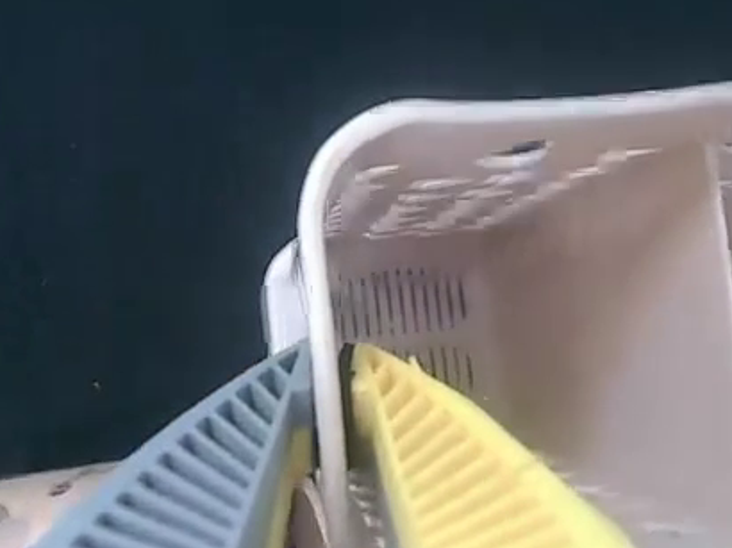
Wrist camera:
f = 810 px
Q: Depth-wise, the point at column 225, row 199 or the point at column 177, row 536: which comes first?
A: the point at column 177, row 536
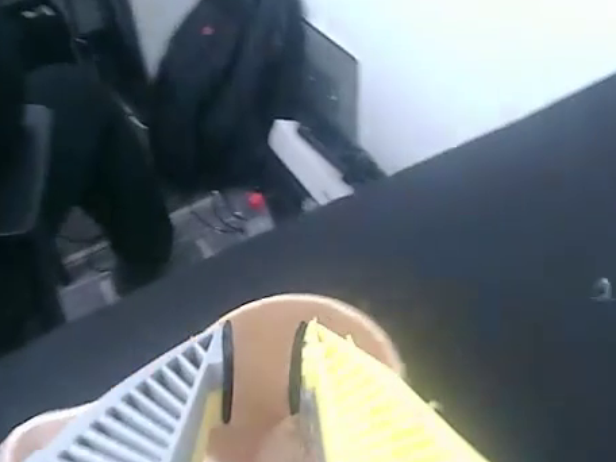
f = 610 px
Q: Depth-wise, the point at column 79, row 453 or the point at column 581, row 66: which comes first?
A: the point at column 79, row 453
